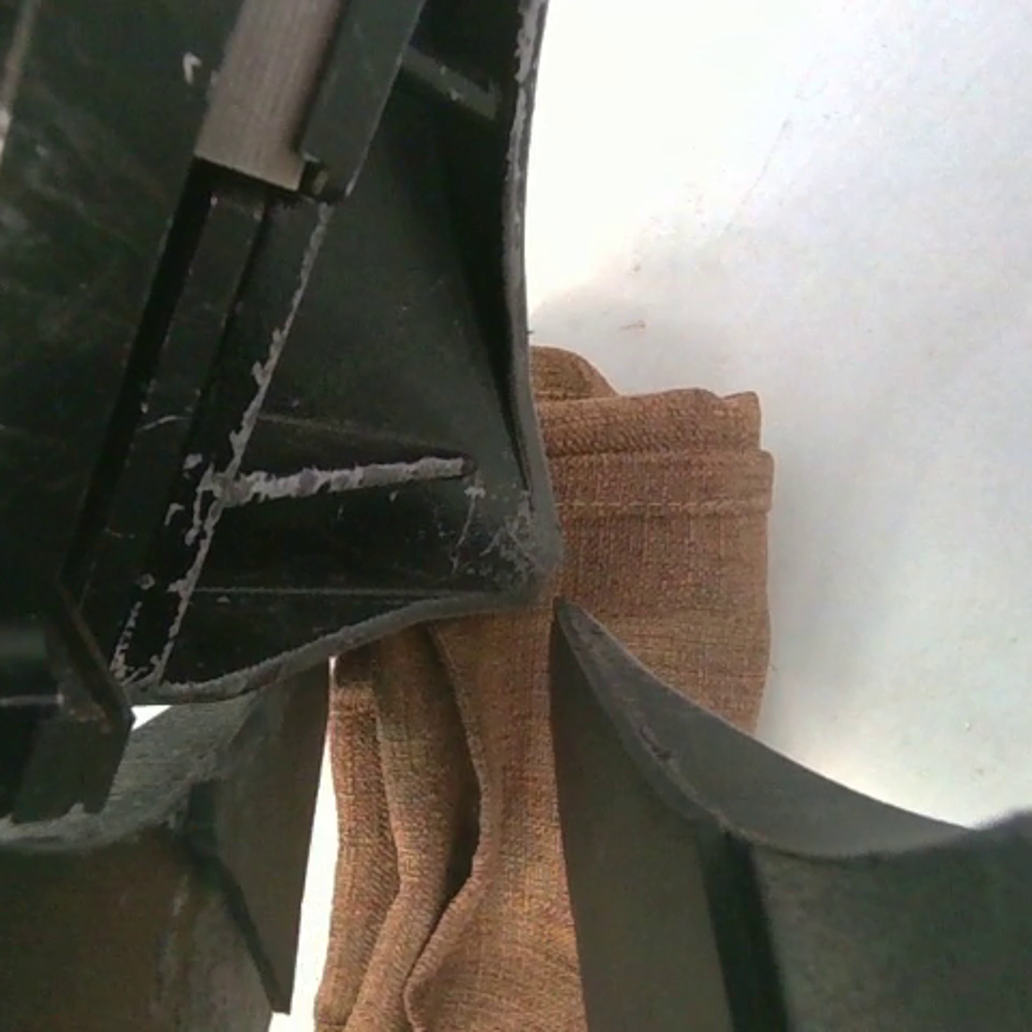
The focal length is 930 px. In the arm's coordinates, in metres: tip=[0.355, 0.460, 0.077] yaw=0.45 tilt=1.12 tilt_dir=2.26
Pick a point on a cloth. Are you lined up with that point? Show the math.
Cloth: at (454, 947)
Going straight down, the gripper lands at: (436, 621)
Offset right in the image ~ -0.011 m
Offset up in the image ~ -0.057 m
Image right, in the arm's axes = (cos(yaw), sin(yaw)) = (cos(0.45), sin(0.45)) = (0.900, 0.435)
Image up, in the arm's axes = (-sin(yaw), cos(yaw)) = (-0.435, 0.900)
Move = offset right * image right + offset up * image up = -0.011 * (0.900, 0.435) + (-0.057) * (-0.435, 0.900) = (0.015, -0.056) m
Target = tip + move = (0.355, 0.460) + (0.015, -0.056) = (0.370, 0.404) m
Distance to move = sqrt(0.015**2 + (-0.056)**2) = 0.058 m
Lined up (within 0.02 m)? 0.058 >= 0.02, so no
